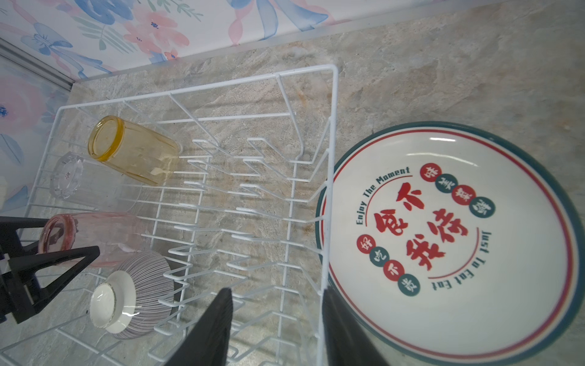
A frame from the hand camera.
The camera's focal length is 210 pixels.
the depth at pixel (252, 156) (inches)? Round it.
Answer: Approx. 13 in
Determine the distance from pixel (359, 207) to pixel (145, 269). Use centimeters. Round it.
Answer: Approx. 29 cm
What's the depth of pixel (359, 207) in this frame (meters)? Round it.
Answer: Approx. 0.23 m
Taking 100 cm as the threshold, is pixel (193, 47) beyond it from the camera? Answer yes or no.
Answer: No
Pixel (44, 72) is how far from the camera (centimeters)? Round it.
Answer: Approx. 57 cm
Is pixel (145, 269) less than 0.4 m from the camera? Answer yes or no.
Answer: Yes
